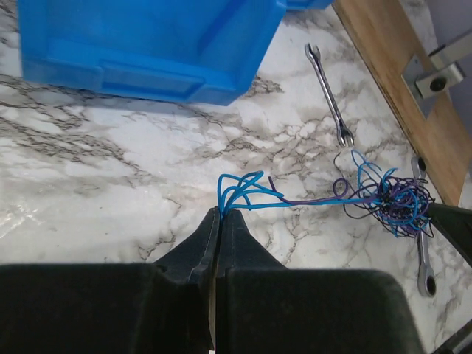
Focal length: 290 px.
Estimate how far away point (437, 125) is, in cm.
56.1
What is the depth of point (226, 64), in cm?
24.0
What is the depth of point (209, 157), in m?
0.27
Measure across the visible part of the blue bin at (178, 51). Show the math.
Actual size ≈ 15.2 cm
Opposite edges: (21, 52), (265, 52)
Apparent size = 265 - 21 = 244 px
